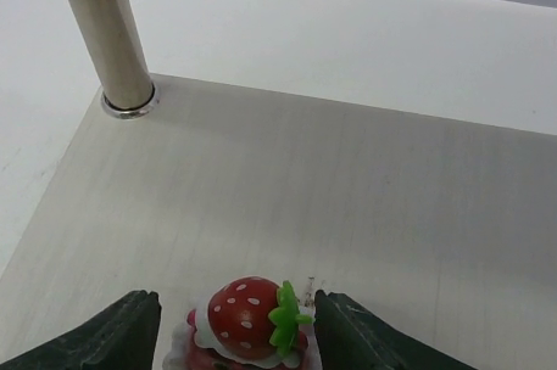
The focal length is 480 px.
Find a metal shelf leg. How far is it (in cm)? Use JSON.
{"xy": [110, 23], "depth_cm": 20.2}
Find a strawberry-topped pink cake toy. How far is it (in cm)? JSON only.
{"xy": [248, 358], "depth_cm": 12.1}
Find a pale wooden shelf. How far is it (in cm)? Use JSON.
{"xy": [436, 212], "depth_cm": 20.9}
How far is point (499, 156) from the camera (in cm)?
22.2
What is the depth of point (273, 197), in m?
0.22
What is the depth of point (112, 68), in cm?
22.1
